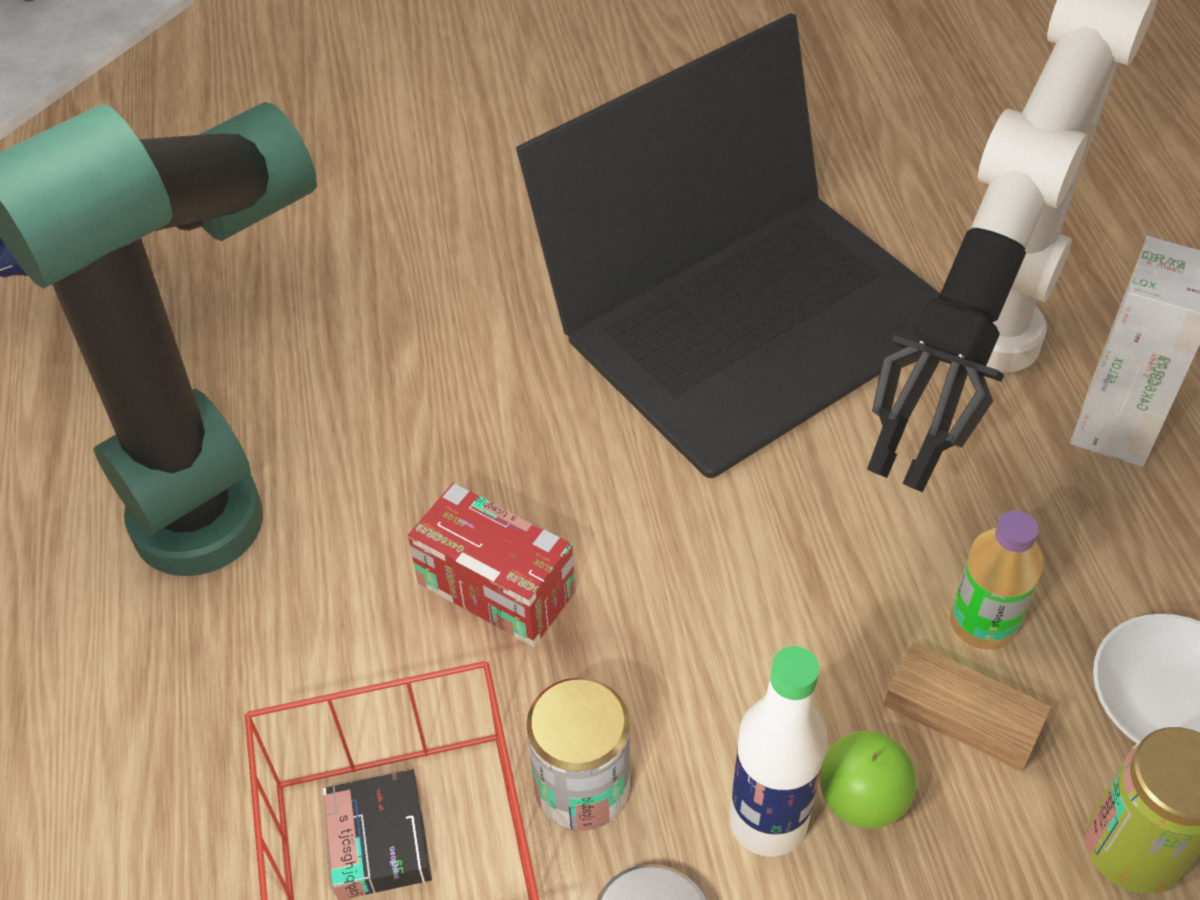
* **depth order the box at column 1144, row 354 vs point column 88, row 100 - farther:** Point column 88, row 100
* **depth to the laptop at column 714, row 253:** 144 centimeters
* **the jar at column 1150, row 814 depth:** 95 centimeters
* **camera depth of the block at column 967, row 706:** 110 centimeters
* **depth of point column 398, row 221:** 150 centimeters
* **viewer distance to point column 834, row 662:** 116 centimeters
